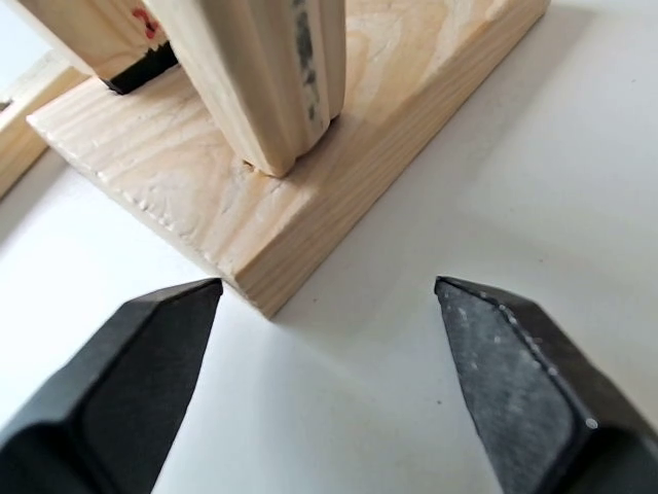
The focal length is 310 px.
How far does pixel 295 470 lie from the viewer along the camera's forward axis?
86 mm

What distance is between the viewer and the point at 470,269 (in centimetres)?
10.6

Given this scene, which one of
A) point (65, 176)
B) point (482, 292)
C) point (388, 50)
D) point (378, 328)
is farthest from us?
point (65, 176)

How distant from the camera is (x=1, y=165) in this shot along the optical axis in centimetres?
17.0

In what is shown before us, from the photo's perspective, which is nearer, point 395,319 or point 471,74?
point 395,319

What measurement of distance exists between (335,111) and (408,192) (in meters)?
0.04

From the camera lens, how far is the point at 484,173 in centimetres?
12.4

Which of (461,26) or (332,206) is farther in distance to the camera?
(461,26)

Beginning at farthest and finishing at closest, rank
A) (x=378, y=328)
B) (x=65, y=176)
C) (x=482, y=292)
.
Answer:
(x=65, y=176) > (x=378, y=328) > (x=482, y=292)

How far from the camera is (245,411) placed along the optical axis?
0.314ft

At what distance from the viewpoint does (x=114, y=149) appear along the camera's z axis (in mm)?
119

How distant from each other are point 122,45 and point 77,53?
18 mm

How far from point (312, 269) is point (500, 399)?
0.07 metres

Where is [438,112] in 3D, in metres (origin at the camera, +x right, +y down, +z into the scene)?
(0.045, -0.063, 0.128)

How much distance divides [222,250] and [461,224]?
8.3 centimetres

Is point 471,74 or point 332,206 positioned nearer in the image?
point 332,206

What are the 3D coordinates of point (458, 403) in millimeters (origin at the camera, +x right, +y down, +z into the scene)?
(36, 39, 88)

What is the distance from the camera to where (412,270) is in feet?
0.36

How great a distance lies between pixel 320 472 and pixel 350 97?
12.1 cm

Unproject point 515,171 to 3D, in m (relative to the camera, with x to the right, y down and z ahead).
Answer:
(0.073, -0.037, 0.122)

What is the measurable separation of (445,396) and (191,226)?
0.09 m

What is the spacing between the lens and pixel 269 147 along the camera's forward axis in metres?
0.09

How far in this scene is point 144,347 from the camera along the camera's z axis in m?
0.06
